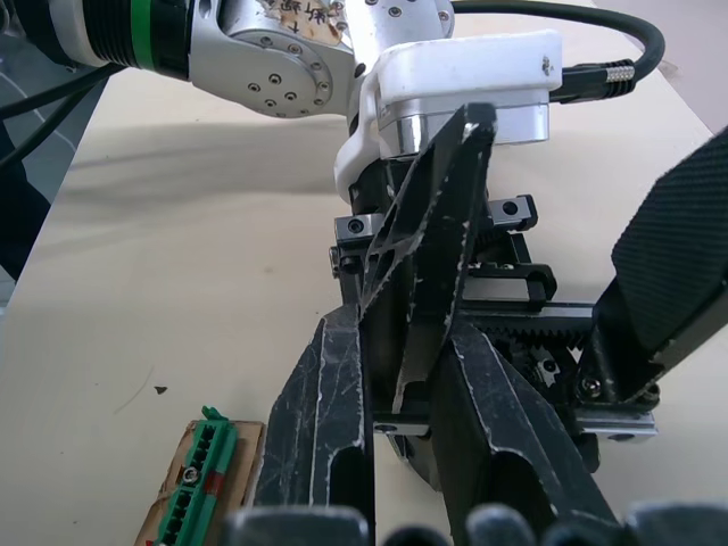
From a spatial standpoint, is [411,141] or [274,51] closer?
[411,141]

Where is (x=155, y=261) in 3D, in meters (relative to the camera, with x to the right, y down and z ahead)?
(-0.100, -0.005, 0.214)

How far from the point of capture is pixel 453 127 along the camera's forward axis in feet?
0.22

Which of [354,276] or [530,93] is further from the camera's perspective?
[354,276]

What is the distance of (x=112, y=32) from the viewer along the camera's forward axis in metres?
0.18

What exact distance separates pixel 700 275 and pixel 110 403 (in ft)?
0.63

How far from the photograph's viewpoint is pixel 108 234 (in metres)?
0.22

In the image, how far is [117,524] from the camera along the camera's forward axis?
0.491 ft

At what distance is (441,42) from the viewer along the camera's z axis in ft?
0.34

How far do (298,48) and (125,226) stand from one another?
0.405 feet

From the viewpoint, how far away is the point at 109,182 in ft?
0.80

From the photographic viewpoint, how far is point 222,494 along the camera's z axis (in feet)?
0.49

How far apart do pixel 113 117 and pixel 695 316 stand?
311 mm

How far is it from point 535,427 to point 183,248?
19.4 cm

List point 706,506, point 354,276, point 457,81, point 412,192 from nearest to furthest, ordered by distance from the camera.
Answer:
point 706,506
point 412,192
point 457,81
point 354,276

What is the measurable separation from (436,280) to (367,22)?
0.537ft

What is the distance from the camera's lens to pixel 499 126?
10.7 centimetres

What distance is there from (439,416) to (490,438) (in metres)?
0.02

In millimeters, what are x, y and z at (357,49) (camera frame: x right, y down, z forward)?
(-3, -96, 193)

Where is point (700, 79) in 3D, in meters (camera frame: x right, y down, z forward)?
(0.237, -0.136, 0.313)

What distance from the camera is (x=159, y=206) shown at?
23.4 centimetres

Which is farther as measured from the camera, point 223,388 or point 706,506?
point 223,388

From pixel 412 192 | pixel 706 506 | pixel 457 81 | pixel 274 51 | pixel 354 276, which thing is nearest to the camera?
pixel 706 506
